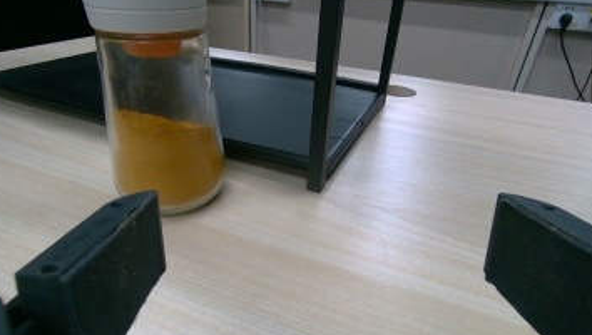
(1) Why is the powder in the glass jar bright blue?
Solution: The powder in the jar isn't blue; it is an orange-yellow colour.
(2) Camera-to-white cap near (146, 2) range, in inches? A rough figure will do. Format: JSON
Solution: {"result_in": 7}
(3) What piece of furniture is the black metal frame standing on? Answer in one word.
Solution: Table
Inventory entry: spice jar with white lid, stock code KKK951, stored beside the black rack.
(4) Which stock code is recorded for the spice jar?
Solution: The stock code recorded for the spice jar is KKK951.
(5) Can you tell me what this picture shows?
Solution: A glass jar of orange-yellow powder with a white lid stands beside a black metal rack on a pale wood-grain tabletop, with two dark gripper fingers in the foreground.
